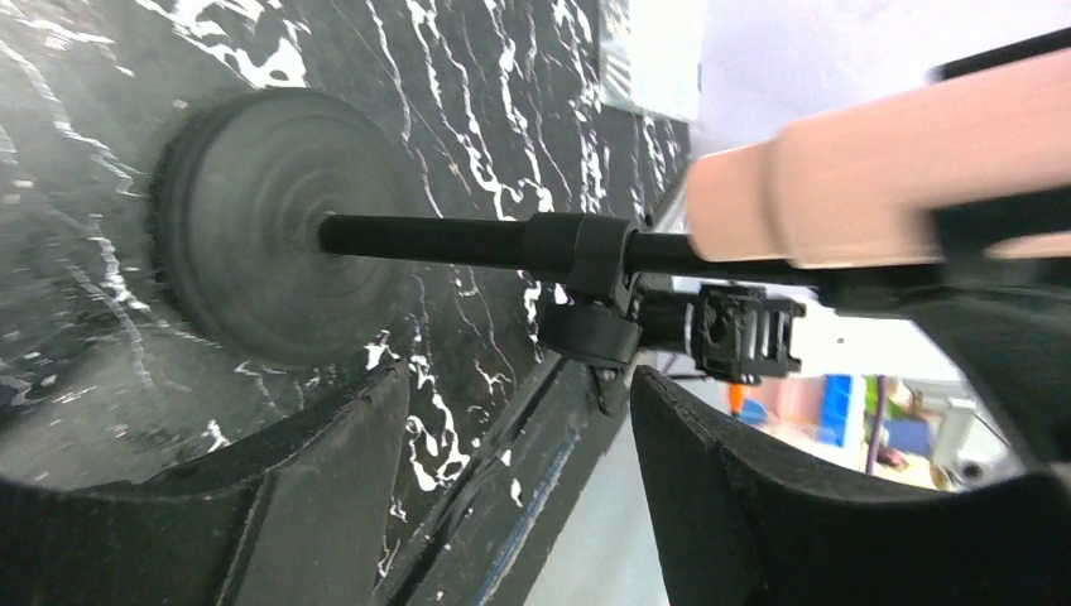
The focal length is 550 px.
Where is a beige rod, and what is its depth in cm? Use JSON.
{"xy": [812, 198], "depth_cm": 9.9}
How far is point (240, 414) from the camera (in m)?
0.220
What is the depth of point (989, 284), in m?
0.101
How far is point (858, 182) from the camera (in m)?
0.094
